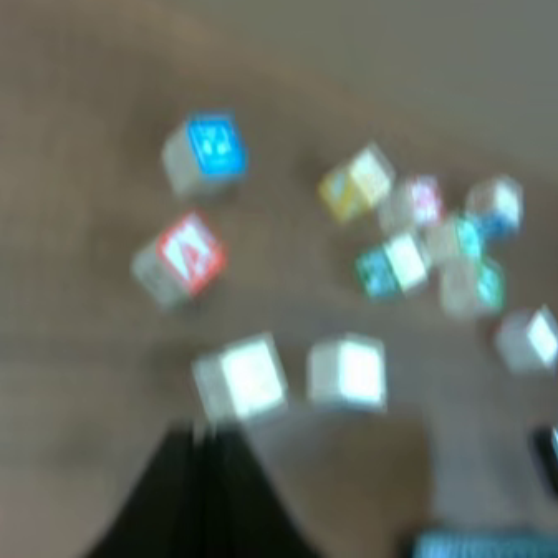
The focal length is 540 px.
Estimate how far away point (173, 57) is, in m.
0.33
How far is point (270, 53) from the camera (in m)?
0.38
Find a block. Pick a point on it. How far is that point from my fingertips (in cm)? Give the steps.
Where the fingertips would meet: at (204, 451), depth ≈ 9.5 cm
Block: at (202, 154), depth ≈ 27.7 cm
Ahead = object depth - fingertip depth = 27.7 - 9.5 = 18.2 cm
Right of the fingertips ≈ -0.3 cm
Down from the fingertips ≈ -8.8 cm
Distance = √(ahead² + right² + down²) = √(18.2² + (-0.3)² + (-8.8)²) = 20.2 cm
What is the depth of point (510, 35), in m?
0.37
